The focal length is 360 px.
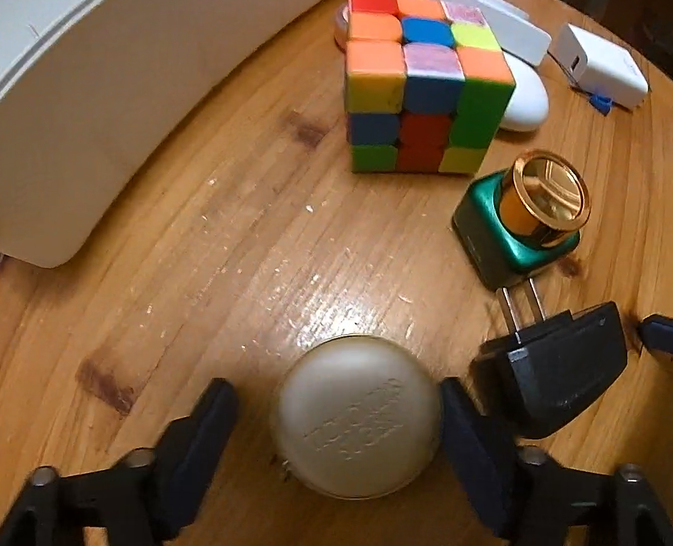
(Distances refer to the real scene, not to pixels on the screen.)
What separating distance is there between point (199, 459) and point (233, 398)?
2.6 cm

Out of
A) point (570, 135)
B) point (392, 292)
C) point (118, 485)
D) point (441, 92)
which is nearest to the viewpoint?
point (118, 485)

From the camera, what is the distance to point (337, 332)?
0.12 m

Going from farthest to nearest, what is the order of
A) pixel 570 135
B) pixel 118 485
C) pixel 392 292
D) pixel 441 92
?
pixel 570 135
pixel 392 292
pixel 441 92
pixel 118 485

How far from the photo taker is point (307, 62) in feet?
0.51

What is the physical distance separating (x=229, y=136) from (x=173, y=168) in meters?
0.03

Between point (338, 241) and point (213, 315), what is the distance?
5.0 cm

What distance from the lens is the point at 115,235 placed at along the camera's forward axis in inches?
5.10

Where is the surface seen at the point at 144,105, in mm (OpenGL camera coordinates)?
(-79, 71, -123)

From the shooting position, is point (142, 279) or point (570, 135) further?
point (570, 135)

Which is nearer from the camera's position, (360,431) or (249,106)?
(360,431)

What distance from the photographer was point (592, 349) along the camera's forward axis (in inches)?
3.55

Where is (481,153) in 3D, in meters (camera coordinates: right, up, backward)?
(0.051, 0.043, -0.116)

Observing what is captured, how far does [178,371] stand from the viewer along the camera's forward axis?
0.11m

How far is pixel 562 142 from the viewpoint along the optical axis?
143 millimetres

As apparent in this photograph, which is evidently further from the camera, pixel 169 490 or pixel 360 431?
pixel 360 431

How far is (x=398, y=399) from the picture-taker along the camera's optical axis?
95mm

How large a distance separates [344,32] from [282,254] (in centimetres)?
11.6

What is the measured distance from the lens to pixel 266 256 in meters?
0.12

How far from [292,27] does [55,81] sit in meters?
0.13

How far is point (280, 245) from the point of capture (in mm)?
126

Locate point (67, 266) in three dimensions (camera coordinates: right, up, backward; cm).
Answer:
(-11.7, 0.4, -12.6)

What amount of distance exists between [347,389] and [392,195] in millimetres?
73
